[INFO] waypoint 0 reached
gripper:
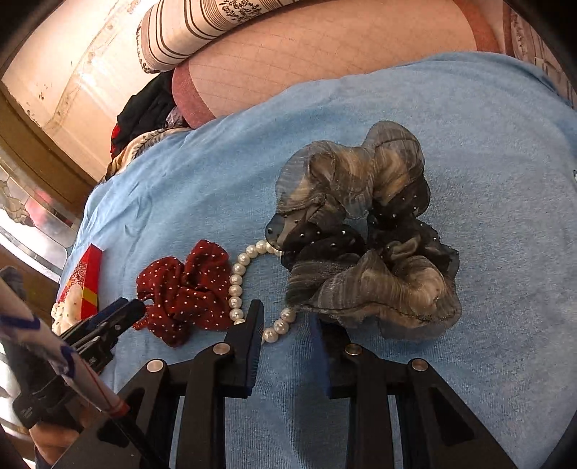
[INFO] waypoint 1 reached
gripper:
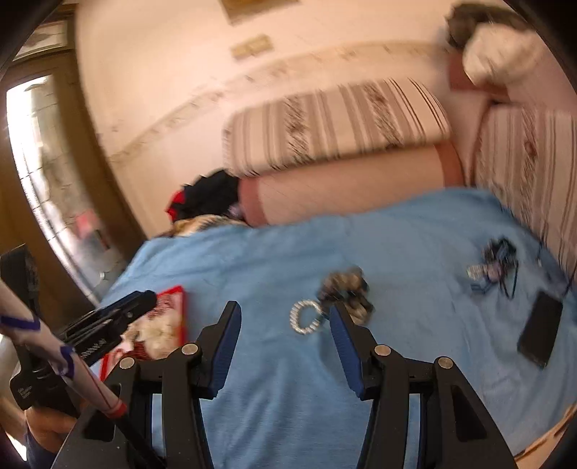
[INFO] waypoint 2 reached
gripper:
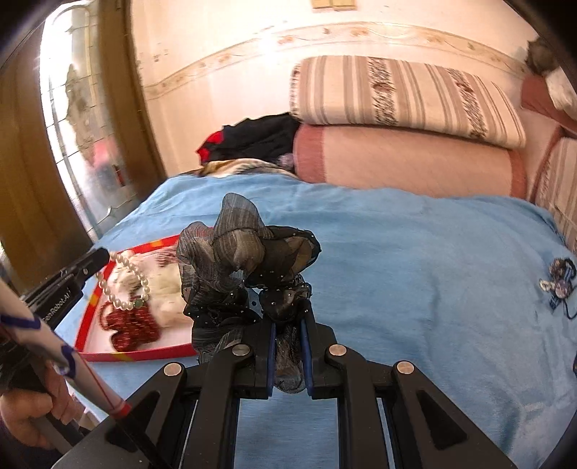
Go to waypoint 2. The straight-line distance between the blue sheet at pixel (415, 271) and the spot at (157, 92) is 143 centimeters.
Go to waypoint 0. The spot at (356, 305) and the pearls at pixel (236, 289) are 10 centimeters apart.
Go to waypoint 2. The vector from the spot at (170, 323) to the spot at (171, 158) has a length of 119 centimeters.
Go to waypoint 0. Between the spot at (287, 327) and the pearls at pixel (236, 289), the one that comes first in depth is the spot at (287, 327).
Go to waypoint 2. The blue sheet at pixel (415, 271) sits 30 centimeters from the camera.
